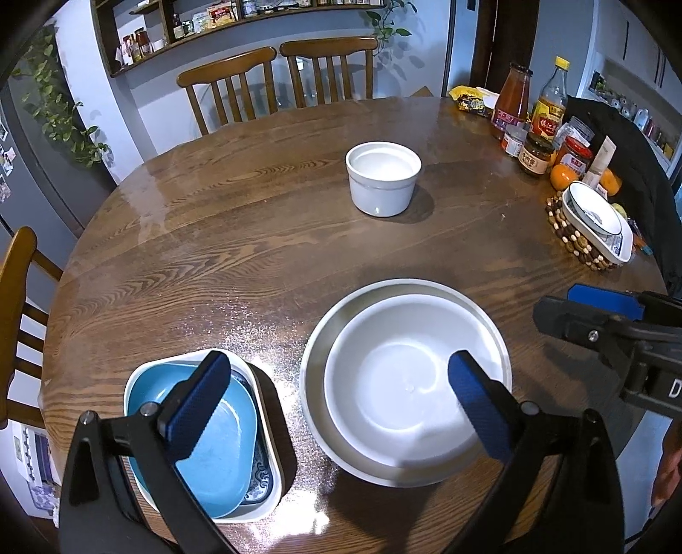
The point at (421, 369) or the point at (280, 181), which one's closer?
Options: the point at (421, 369) | the point at (280, 181)
the point at (421, 369)
Compute the depth of the point at (324, 370) in camera coordinates.
Options: 8.7 centimetres | 4.6 centimetres | 16.2 centimetres | 2.5 centimetres
16.2 centimetres
Is distance camera to the point at (507, 372) smaller than 20 centimetres?
Options: Yes | No
Yes
What depth would a depth sensor at the camera report for the point at (275, 168)?
Options: 19.7 centimetres | 37.1 centimetres
37.1 centimetres
How far is the point at (401, 85) located from the point at (421, 369)?
Options: 101.8 centimetres | 159.1 centimetres
159.1 centimetres
How much farther into the scene does the point at (401, 85) lie than the point at (330, 318)?
Options: 59.7 centimetres | 102.8 centimetres | 34.7 centimetres | 177.0 centimetres
102.8 centimetres
